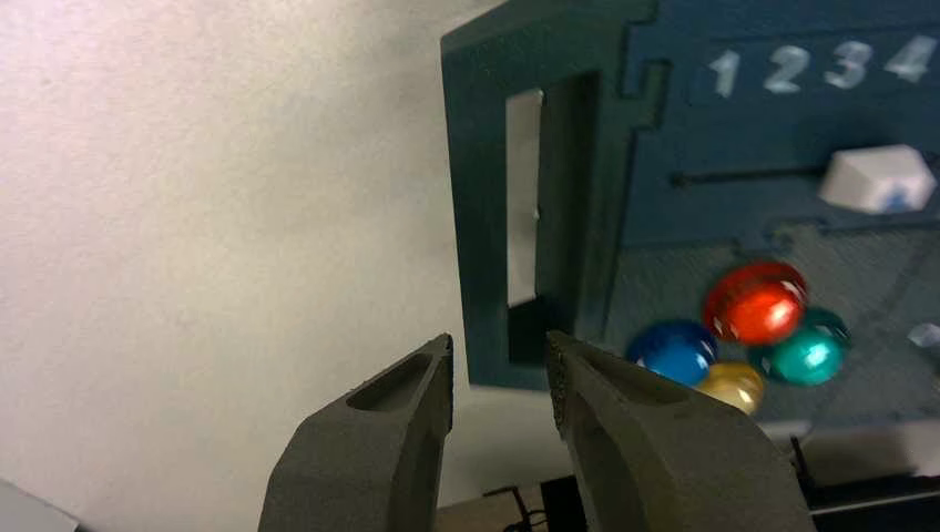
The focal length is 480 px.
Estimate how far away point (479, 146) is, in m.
0.12
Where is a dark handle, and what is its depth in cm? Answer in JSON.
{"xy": [522, 210], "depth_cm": 23.2}
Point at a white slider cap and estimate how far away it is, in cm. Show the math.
Pixel: (882, 180)
Edge pixels: (874, 147), (879, 214)
Size in the image = sqrt((879 - 874)^2 + (214 - 147)^2) = 67 px
Real size ≈ 1.8 cm
Depth = focal length * real size / size in the image = 480 * 1.8 / 67 = 12.9 cm
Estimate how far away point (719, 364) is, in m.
0.18
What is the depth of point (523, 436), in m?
0.35
